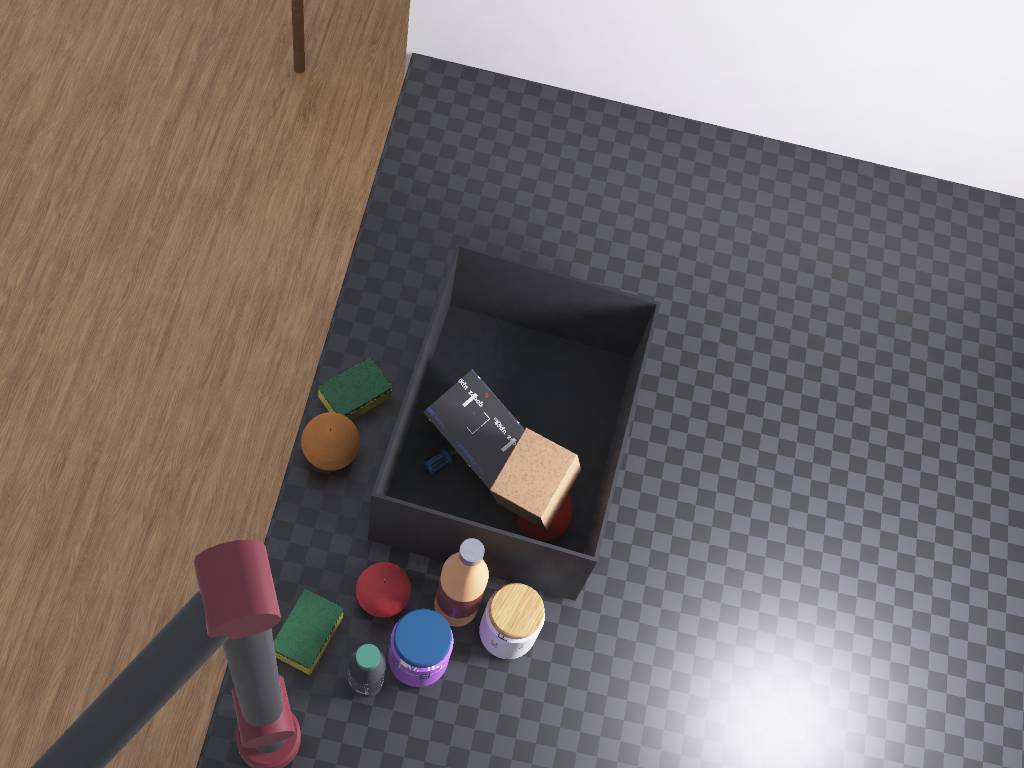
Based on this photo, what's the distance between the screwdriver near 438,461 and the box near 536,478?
around 0.20 m
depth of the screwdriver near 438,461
around 1.86 m
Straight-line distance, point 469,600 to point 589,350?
around 0.49 m
